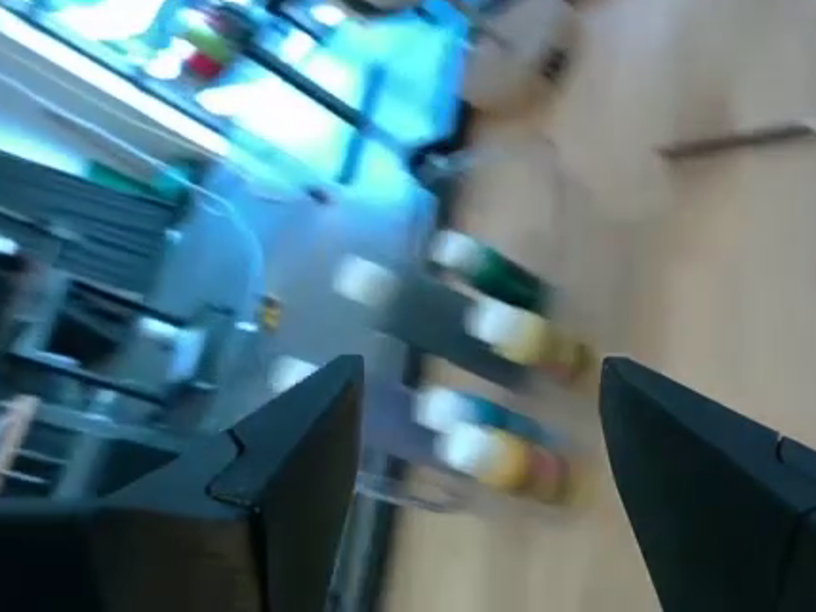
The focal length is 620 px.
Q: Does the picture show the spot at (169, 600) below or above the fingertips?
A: Below.
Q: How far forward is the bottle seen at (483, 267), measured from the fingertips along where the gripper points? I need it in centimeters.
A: Approx. 32.4 centimeters.
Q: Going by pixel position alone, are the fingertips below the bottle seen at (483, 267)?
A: Yes.
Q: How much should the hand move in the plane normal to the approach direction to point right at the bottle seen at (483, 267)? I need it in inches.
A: 1.3 inches to the right, 3.6 inches down.
